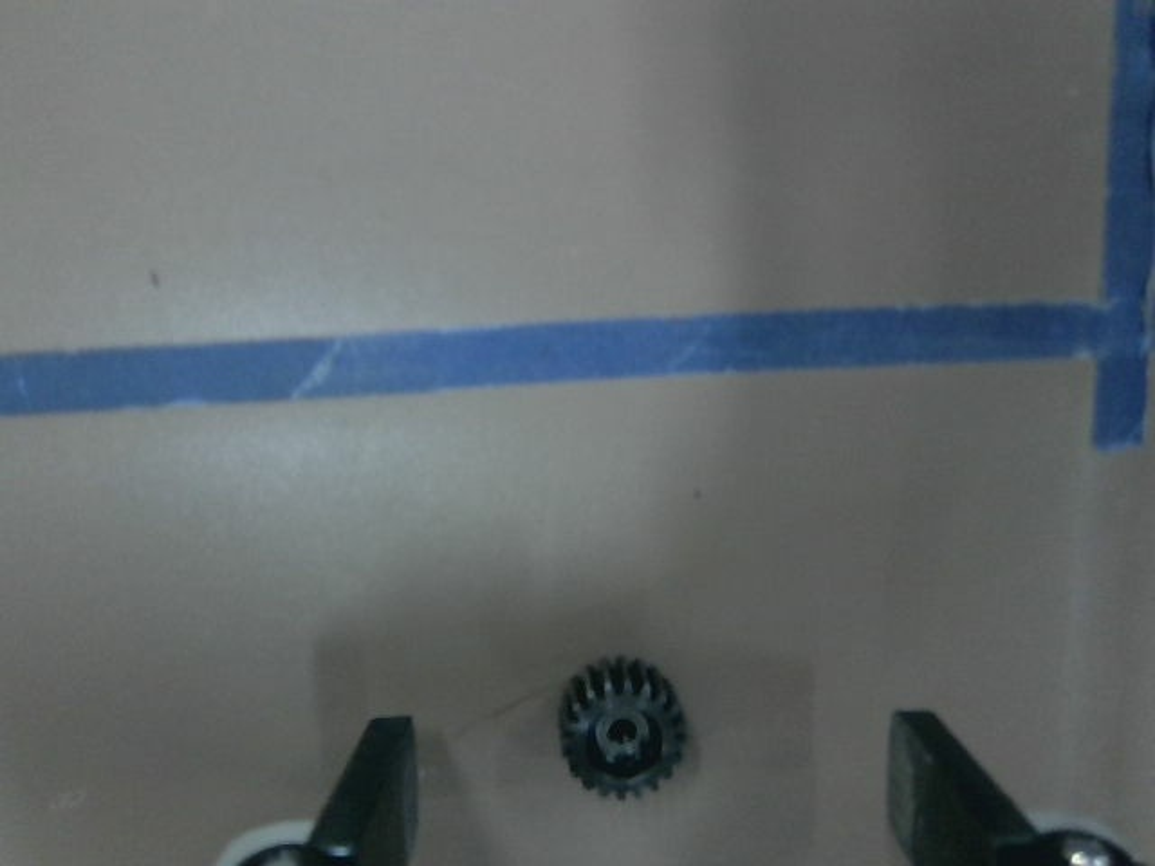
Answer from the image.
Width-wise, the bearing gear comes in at 0.02 metres.
